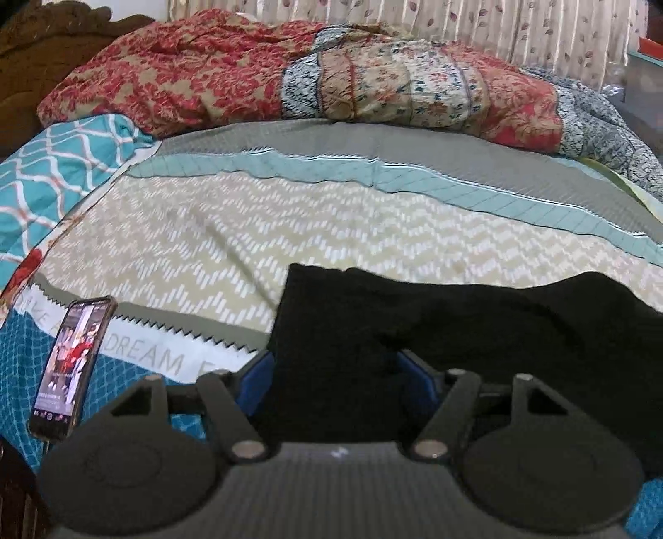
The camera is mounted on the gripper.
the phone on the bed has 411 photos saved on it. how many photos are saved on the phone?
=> the phone has 411 photos saved on it.
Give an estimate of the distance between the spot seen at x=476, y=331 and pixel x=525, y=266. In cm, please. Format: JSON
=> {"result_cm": 15.4}
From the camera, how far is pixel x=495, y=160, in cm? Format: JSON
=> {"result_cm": 48.5}
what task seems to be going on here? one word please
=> folding
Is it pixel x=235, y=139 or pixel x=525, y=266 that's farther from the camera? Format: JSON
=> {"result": "pixel x=235, y=139"}
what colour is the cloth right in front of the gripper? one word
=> black
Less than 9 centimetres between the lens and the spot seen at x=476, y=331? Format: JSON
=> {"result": false}
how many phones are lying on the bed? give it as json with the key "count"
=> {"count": 1}
